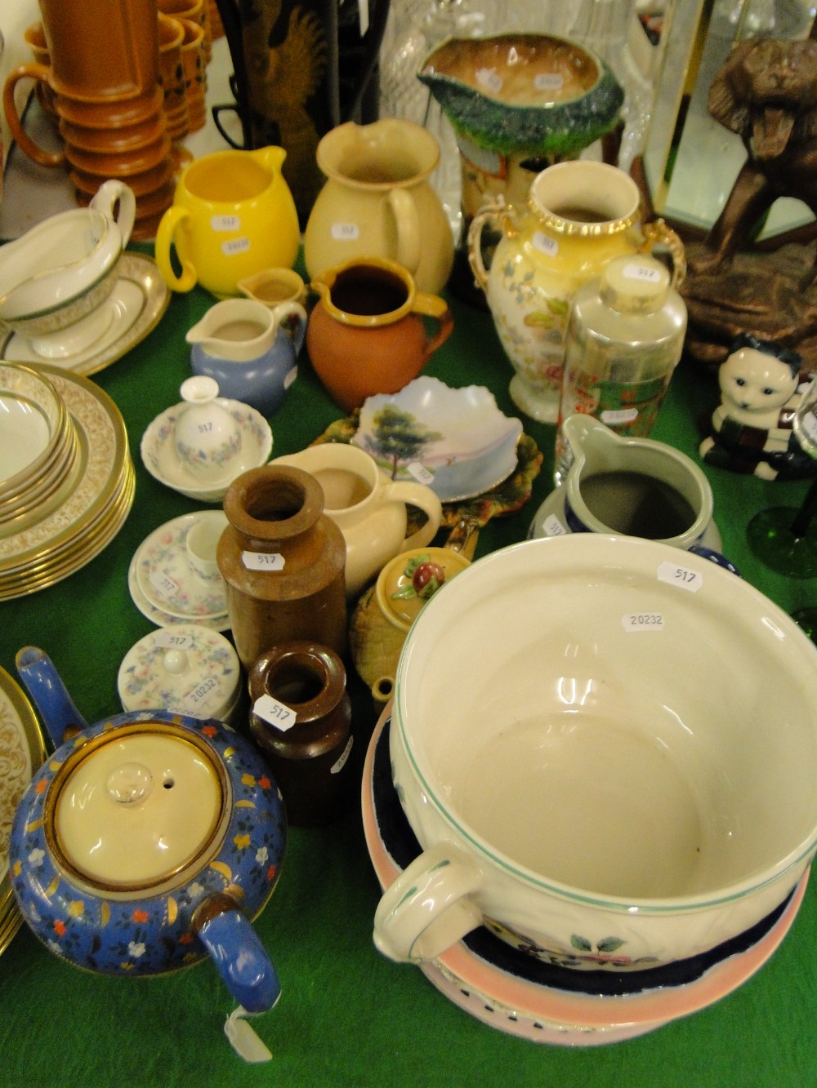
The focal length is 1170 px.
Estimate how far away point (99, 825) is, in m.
0.61
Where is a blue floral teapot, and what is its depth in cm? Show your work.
Location: (146, 842)
Edge pixels: (19, 653), (270, 1005)
Size in pixels = sqrt((270 - 19)^2 + (1005 - 653)^2) = 432 px
Physical size ≈ 22.7 cm
Depth = focal length * physical size / size in pixels = 1170 * 22.7 / 432 = 61.5 cm
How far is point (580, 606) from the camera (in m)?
0.67
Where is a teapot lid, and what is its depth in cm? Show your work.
Location: (136, 806)
Edge pixels: (60, 852), (212, 758)
Size in pixels = sqrt((212 - 60)^2 + (852 - 758)^2) = 179 px
Physical size ≈ 9.5 cm
Depth = focal length * physical size / size in pixels = 1170 * 9.5 / 179 = 62.1 cm
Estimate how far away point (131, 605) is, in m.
0.84
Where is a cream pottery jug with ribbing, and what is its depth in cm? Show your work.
Location: (381, 202)
Edge pixels: (352, 122), (420, 290)
Size in pixels = sqrt((420 - 352)^2 + (290 - 122)^2) = 181 px
Physical size ≈ 15.1 cm
Depth = focal length * physical size / size in pixels = 1170 * 15.1 / 181 = 97.6 cm
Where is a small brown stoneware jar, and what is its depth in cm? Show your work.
Location: (281, 562)
Edge pixels: (270, 464), (290, 639)
Size in pixels = sqrt((290 - 270)^2 + (639 - 464)^2) = 176 px
Physical size ≈ 10.4 cm
Depth = focal length * physical size / size in pixels = 1170 * 10.4 / 176 = 69.1 cm
